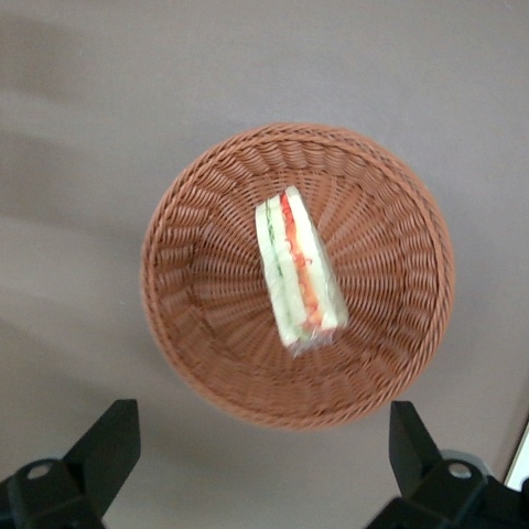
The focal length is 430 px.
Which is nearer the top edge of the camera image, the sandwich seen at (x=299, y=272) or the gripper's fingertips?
The sandwich seen at (x=299, y=272).
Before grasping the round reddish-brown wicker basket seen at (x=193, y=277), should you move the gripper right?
No.
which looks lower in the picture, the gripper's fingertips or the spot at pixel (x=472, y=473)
The spot at pixel (x=472, y=473).
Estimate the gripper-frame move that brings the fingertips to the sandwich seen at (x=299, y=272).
Right 13 mm / up 19 mm / forward 191 mm.
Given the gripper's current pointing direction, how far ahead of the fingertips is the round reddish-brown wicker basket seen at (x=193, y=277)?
286 mm.
